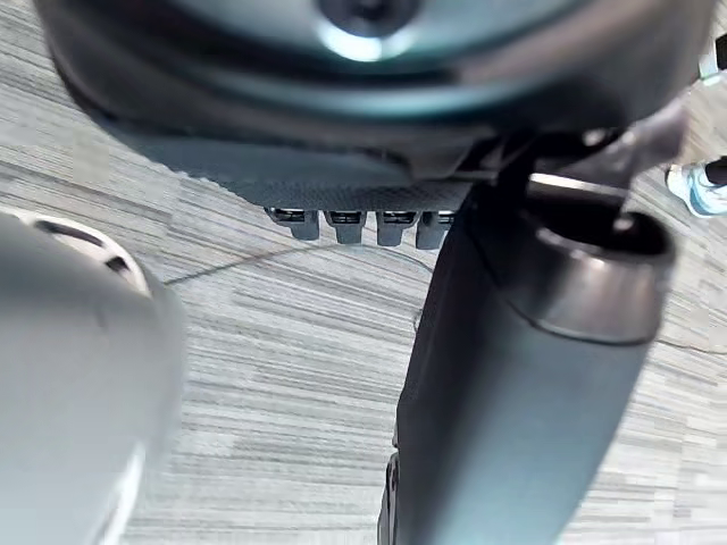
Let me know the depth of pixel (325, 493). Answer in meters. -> 0.660 m
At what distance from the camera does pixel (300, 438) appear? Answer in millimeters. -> 640 mm
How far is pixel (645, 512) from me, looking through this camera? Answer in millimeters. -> 1050 mm
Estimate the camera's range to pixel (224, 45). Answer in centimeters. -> 4.1 cm
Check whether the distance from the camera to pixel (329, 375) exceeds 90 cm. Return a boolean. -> False
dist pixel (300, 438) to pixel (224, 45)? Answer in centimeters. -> 68.7 cm
